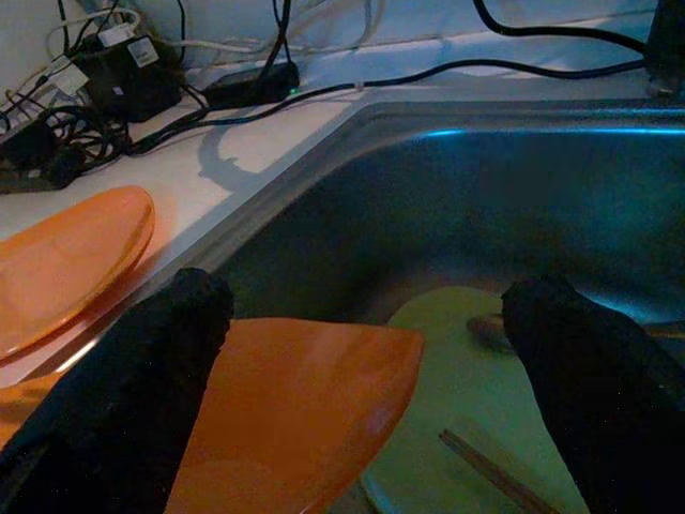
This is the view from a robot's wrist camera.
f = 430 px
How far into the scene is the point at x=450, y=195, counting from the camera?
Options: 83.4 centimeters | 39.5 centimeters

39.5 centimeters

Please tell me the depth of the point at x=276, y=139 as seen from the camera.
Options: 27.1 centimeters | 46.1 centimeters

46.1 centimeters

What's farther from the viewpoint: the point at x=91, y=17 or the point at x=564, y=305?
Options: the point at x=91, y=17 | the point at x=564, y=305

the point at x=91, y=17

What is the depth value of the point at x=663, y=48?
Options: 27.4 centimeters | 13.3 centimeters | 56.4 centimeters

27.4 centimeters

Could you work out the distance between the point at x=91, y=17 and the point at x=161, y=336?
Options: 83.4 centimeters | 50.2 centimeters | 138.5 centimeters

83.4 centimeters

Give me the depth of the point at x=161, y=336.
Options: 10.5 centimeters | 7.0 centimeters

7.0 centimeters

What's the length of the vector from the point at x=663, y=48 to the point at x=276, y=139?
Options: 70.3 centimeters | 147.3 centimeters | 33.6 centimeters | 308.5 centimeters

33.6 centimeters

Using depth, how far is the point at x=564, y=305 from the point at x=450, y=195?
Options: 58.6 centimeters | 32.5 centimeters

32.5 centimeters

